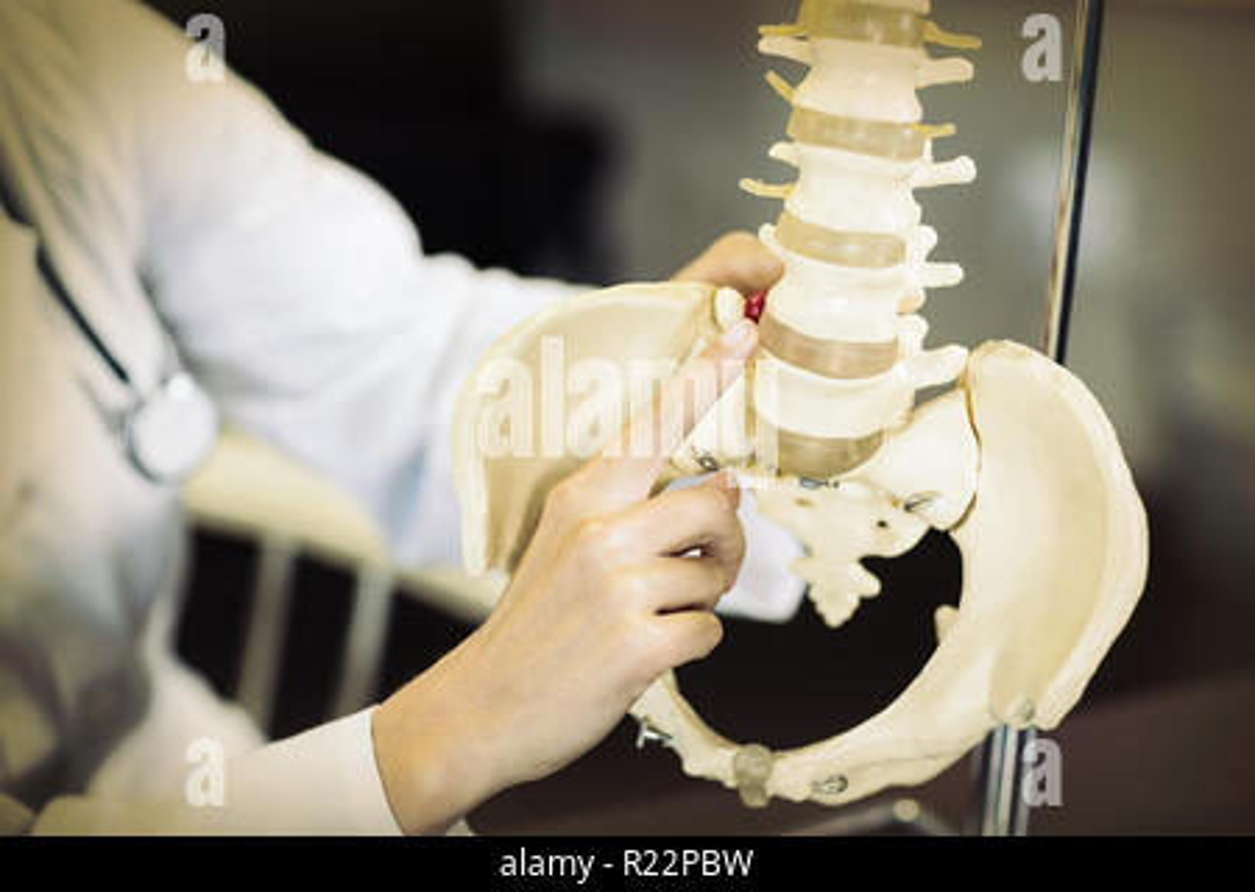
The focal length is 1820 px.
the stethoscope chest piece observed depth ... 29.3 inches
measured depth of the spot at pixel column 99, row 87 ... 29.4 inches
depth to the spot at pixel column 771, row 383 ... 22.1 inches
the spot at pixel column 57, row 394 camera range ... 28.6 inches
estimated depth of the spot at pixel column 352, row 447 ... 32.7 inches
